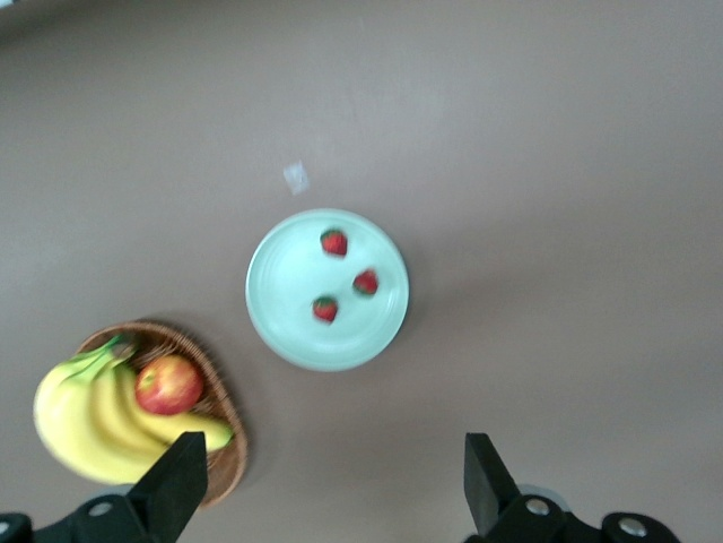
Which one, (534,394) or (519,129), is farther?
(534,394)

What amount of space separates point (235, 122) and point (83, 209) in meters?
0.228

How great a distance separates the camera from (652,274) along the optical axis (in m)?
0.535

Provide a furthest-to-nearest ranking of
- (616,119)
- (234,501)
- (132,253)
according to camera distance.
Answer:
(234,501) → (132,253) → (616,119)

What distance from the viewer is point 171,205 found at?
543mm

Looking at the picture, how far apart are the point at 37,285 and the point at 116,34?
33.4 cm

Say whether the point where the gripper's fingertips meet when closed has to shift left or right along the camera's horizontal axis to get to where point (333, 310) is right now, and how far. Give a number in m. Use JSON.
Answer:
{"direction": "left", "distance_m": 0.028}

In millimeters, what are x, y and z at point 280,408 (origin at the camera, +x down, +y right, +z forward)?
(181, -115, 596)

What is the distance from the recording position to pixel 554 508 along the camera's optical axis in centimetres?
10.3

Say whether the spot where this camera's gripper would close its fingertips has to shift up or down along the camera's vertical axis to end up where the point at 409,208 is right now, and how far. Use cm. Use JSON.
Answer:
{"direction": "up", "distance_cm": 14.4}

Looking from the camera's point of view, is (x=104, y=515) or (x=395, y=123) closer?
(x=104, y=515)

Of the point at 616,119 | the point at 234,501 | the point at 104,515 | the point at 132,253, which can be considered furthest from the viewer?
the point at 234,501

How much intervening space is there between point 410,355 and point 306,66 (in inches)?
14.74

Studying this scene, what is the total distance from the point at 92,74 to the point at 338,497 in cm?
63.3

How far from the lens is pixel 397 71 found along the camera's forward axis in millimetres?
499

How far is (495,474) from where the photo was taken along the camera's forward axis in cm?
12.0

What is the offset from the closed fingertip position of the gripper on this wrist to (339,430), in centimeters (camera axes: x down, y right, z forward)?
(14.9, -2.5, 43.5)

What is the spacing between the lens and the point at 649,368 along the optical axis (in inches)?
22.07

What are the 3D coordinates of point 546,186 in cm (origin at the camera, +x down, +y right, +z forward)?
(-10.7, 21.5, 51.8)

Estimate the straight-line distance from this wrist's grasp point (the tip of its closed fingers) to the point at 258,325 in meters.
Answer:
0.402

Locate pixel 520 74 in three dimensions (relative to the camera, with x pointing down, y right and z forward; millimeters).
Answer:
(-229, 176, 493)

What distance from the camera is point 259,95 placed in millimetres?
511

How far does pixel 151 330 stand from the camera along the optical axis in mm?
550

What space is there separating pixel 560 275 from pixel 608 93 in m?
0.215

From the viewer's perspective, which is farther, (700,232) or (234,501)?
(234,501)

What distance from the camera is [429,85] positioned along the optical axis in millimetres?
500

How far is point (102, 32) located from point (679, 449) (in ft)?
2.936
